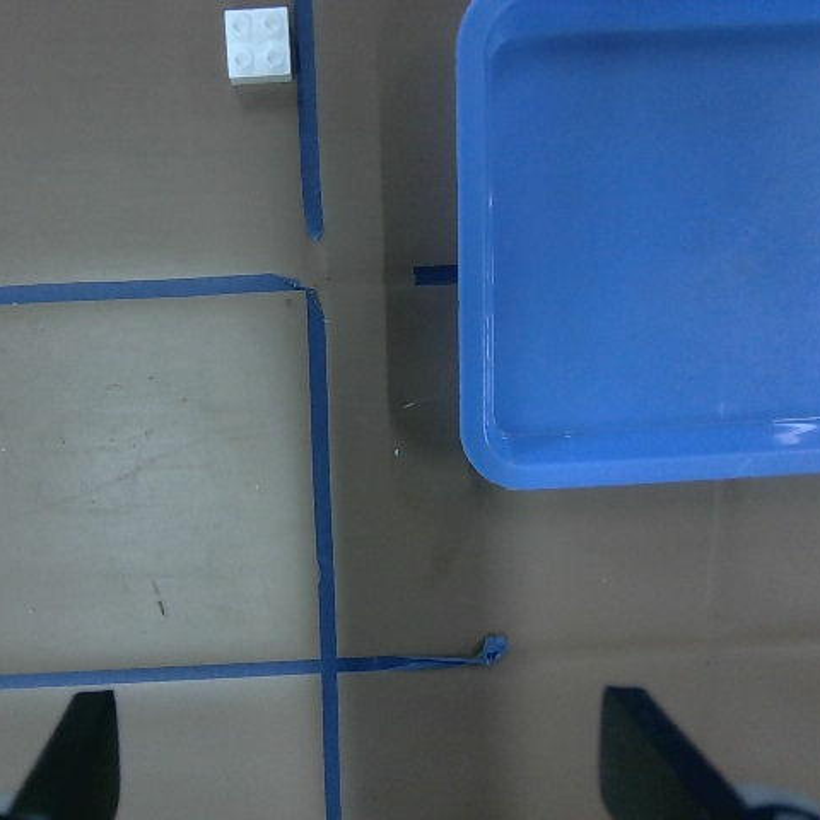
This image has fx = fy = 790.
**Question:** How much should the claw move across and up or down to aim at the blue tray located at (651, 146) (meters)? Leave out the unit. Count right and up as positive.
**Answer:** [+0.160, +0.164]

**Question:** Along the approach axis only, how far from the fingertips to the blue tray located at (651, 146) (meters)? Leave out the unit.
**Answer:** 0.247

